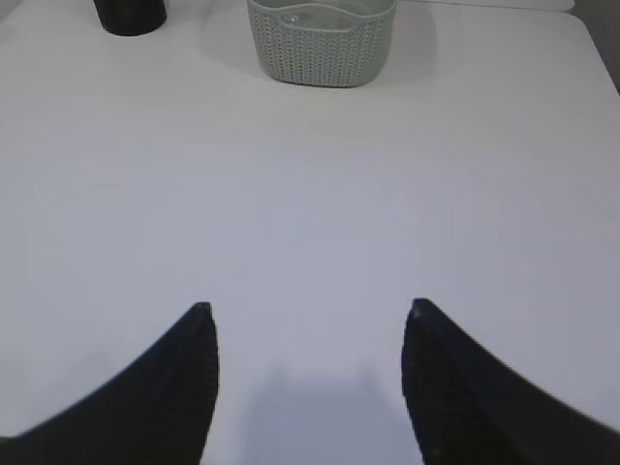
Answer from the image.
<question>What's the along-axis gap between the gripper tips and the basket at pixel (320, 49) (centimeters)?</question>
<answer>40.3</answer>
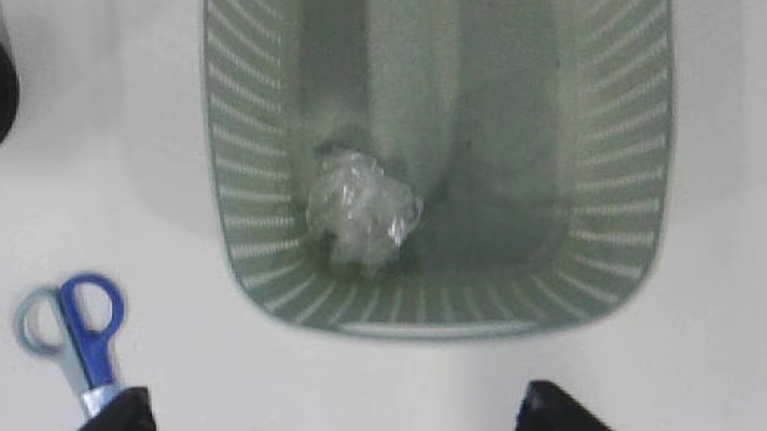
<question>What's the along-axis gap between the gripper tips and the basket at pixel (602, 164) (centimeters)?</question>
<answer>18.2</answer>
